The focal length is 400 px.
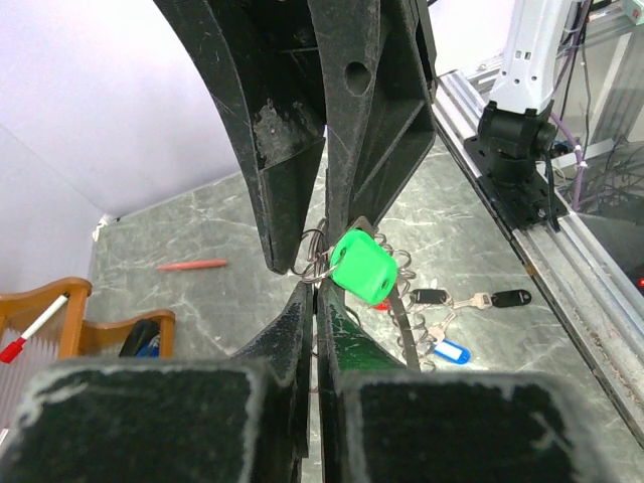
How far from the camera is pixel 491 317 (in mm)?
505

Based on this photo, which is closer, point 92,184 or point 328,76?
point 328,76

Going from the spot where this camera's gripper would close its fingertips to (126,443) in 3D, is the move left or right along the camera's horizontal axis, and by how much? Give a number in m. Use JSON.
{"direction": "left", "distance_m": 0.016}

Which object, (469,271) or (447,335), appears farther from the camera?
(469,271)

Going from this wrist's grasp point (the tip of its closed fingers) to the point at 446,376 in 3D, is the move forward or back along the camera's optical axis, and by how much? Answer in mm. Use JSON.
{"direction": "back", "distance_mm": 116}

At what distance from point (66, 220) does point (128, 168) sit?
0.154m

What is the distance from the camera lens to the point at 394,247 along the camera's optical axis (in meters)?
0.603

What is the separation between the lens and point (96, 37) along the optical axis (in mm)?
598

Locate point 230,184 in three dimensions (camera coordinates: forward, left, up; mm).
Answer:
(789, 180, 119)

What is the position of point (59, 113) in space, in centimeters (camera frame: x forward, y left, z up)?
(67.5, 45.2, 22.7)

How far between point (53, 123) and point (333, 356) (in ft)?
2.637

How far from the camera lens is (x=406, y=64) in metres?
0.138

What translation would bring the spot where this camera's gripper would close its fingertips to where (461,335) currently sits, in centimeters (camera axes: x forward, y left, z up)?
(35.4, -17.8, -9.8)

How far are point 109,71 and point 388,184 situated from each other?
2.155 feet

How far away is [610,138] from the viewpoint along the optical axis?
3.348 ft

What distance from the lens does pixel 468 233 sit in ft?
1.901

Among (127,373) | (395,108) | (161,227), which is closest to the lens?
(127,373)

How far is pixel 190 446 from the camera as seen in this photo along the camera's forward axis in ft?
0.099

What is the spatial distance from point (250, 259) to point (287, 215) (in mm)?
514

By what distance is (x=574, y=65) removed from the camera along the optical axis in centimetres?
78.9

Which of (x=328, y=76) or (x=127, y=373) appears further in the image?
(x=328, y=76)

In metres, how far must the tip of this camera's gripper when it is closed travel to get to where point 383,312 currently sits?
0.416

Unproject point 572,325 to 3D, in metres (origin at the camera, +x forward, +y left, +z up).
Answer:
(0.475, -0.305, -0.099)

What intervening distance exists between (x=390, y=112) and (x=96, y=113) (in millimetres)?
706

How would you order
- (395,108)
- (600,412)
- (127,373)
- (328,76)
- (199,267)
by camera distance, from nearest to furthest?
(127,373) < (328,76) < (395,108) < (600,412) < (199,267)

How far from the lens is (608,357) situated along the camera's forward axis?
0.448 metres

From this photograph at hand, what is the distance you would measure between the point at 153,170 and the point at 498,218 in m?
0.658
